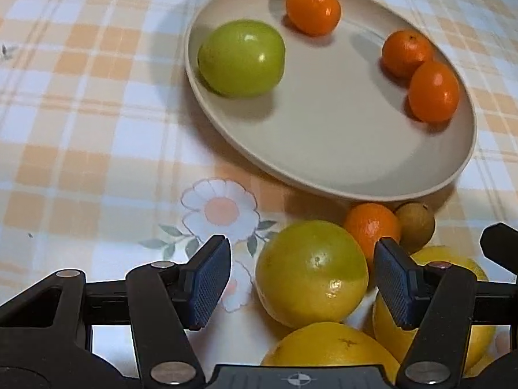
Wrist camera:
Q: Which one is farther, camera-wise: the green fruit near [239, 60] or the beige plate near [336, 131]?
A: The beige plate.
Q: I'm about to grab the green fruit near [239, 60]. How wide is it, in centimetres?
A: 4.8 cm.
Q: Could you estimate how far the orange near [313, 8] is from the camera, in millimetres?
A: 295 mm.
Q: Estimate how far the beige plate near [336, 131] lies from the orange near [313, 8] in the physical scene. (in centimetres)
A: 9.4 cm.
